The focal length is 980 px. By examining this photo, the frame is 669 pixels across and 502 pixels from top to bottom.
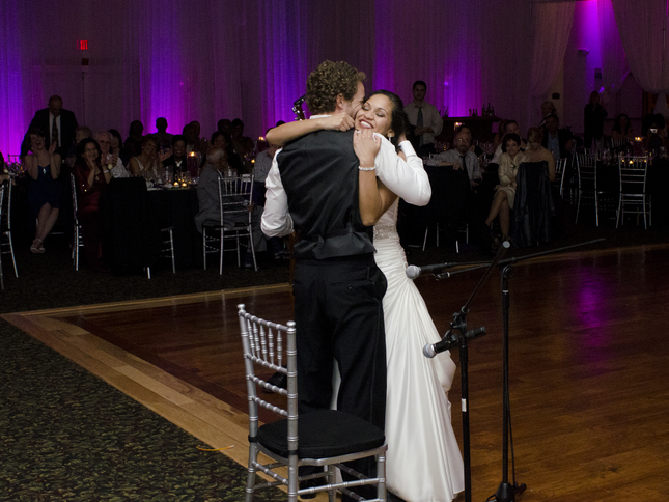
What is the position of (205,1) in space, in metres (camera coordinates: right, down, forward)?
(-1.82, -3.53, 13.94)

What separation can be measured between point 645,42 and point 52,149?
10095mm

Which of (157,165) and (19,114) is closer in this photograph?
(157,165)

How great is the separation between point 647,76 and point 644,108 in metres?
4.16

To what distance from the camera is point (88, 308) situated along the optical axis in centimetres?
687

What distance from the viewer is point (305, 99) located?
3.16 meters

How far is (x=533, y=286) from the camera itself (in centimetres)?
740

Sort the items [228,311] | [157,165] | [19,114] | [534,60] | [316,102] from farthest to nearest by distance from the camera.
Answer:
[534,60], [19,114], [157,165], [228,311], [316,102]

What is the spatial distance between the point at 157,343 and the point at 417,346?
2935 millimetres

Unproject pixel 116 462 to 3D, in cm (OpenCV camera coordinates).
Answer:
(-84, 81, 384)

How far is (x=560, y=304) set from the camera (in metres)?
6.72

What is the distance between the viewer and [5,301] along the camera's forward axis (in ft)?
23.7

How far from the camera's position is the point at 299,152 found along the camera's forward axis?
2970 millimetres

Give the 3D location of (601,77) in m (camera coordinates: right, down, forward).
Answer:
(4.95, -3.23, 17.98)

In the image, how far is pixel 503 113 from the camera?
668 inches

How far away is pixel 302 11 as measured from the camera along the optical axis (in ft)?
45.8

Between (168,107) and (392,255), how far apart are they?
11332 millimetres

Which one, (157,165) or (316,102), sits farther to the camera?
(157,165)

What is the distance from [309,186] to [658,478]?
66.6 inches

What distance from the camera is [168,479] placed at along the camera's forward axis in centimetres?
364

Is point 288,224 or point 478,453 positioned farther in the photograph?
point 478,453

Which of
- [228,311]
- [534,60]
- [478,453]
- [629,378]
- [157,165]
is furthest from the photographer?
[534,60]

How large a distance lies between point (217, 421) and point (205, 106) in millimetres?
9960
